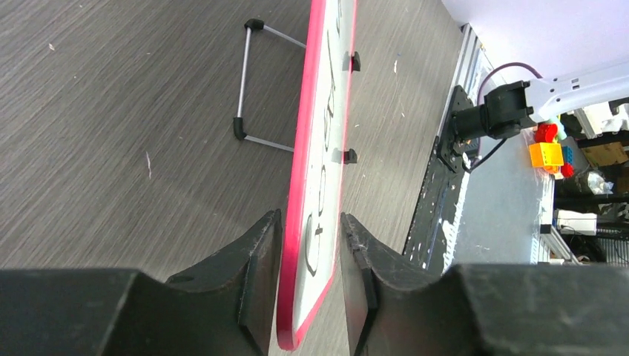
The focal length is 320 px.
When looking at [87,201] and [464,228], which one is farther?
[464,228]

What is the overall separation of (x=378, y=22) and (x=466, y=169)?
0.342 meters

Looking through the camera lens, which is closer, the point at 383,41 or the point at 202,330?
the point at 202,330

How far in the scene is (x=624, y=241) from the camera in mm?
2849

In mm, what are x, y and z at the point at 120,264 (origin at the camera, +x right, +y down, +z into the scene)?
(-170, 74, 278)

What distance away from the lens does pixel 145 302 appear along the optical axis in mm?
40

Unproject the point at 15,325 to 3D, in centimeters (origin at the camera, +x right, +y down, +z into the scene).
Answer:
(-2.9, 1.4, 3.1)

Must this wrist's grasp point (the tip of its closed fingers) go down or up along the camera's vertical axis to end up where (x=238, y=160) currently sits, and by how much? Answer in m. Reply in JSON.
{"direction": "up", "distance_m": 0.040}

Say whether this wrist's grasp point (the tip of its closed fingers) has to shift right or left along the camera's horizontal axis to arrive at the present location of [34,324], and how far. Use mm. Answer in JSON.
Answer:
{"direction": "left", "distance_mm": 25}

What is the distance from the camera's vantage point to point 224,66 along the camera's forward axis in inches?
14.42

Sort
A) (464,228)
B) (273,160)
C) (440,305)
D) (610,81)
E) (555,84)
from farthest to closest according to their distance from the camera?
(464,228) → (555,84) → (610,81) → (273,160) → (440,305)

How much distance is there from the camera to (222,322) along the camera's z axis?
61 millimetres

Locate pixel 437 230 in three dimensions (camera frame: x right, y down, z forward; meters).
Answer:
(0.222, 0.090, 0.577)

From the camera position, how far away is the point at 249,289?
83 mm

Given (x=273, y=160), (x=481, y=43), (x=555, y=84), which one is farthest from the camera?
(x=481, y=43)

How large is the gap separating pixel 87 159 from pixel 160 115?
7.6 cm

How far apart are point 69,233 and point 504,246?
813 millimetres

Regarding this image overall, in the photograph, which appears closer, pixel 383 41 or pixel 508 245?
pixel 383 41

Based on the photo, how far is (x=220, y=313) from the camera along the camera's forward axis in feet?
0.196

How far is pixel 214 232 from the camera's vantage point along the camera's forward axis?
334 mm

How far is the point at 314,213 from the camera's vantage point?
0.493 feet

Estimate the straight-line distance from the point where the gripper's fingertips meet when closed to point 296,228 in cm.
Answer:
2.9

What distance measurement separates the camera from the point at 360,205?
471mm

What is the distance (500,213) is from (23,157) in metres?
0.841

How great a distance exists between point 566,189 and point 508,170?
280.4 centimetres

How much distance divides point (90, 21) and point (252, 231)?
300mm

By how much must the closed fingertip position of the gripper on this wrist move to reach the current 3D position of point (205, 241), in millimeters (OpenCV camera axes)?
(-108, 45, 177)
